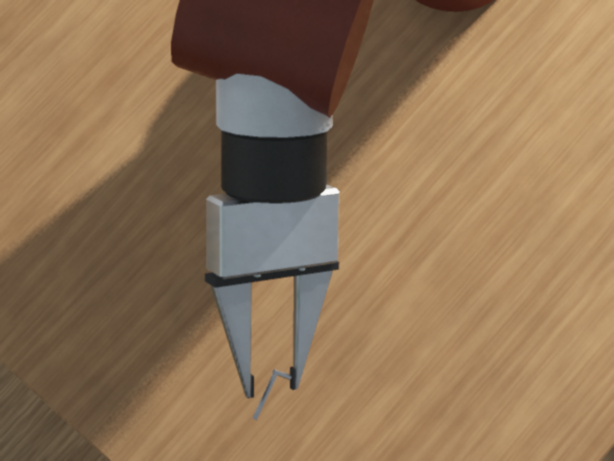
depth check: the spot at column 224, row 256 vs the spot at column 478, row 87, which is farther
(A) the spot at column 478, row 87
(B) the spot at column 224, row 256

A

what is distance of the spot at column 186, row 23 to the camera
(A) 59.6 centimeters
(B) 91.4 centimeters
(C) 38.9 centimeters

B

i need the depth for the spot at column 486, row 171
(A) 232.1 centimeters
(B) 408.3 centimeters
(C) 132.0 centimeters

C

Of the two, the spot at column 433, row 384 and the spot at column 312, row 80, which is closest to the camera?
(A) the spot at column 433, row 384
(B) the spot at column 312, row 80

B

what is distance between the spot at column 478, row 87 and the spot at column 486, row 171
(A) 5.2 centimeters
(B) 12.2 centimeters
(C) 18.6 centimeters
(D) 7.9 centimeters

D

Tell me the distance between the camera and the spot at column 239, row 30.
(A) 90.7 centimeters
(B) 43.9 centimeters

A

